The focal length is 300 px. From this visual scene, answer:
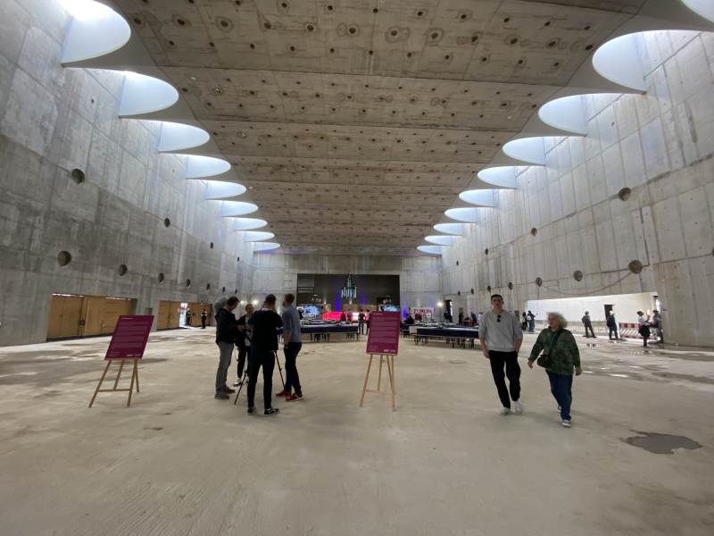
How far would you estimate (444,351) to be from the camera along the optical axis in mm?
10312

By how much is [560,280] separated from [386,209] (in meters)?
10.9

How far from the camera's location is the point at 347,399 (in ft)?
14.3

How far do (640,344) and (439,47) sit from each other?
42.1ft

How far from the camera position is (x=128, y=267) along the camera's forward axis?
45.3ft

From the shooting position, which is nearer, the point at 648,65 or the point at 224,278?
the point at 648,65

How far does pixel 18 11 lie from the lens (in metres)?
8.89

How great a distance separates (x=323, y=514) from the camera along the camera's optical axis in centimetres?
188

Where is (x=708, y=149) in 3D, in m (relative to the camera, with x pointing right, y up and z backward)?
(10.47, 3.53, -9.07)

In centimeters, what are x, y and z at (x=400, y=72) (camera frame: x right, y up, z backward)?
(130, 584, -911)

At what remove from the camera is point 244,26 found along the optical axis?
25.6 ft

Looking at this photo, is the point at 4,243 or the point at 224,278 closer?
the point at 4,243

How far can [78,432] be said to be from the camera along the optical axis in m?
3.10

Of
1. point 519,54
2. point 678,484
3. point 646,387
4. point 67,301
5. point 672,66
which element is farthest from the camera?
point 67,301

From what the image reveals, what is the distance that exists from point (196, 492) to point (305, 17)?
31.2 ft

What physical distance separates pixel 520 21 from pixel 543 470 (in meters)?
9.67

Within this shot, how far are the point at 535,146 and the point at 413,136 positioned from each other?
8.49 metres

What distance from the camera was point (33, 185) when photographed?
9516 millimetres

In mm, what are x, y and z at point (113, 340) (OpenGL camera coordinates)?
(-3420, -1023, -4277)

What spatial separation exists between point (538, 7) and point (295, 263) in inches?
1089

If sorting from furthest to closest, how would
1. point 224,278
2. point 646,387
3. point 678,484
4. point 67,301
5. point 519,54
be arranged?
1. point 224,278
2. point 67,301
3. point 519,54
4. point 646,387
5. point 678,484

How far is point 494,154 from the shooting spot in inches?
530
